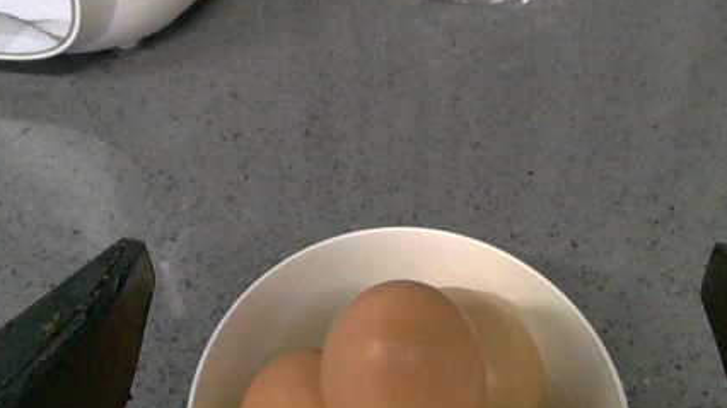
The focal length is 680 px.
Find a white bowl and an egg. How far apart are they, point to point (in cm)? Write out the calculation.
White bowl: at (285, 313), depth ≈ 21.9 cm
Egg: at (403, 366), depth ≈ 15.8 cm
Offset across the image ≈ 3.5 cm
Depth offset = 21.9 - 15.8 = 6.1 cm
Distance = √(offset across the image² + depth offset²) = √(3.5² + 6.1²) = 7.0 cm
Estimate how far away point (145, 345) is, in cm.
25.2
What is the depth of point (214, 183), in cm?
31.5
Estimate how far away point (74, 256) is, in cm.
28.4
